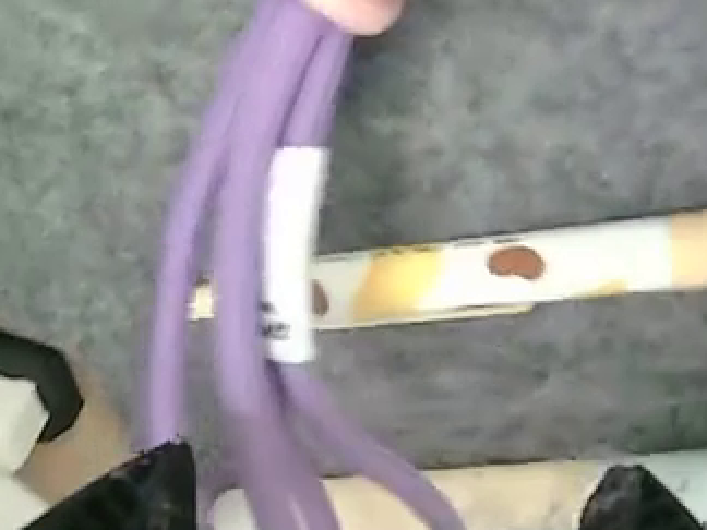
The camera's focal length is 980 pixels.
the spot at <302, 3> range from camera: 4.7 in
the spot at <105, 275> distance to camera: 6.4 in
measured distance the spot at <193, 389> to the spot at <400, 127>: 2.5 in
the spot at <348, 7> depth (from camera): 4.6 in
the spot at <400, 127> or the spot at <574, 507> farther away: the spot at <574, 507>
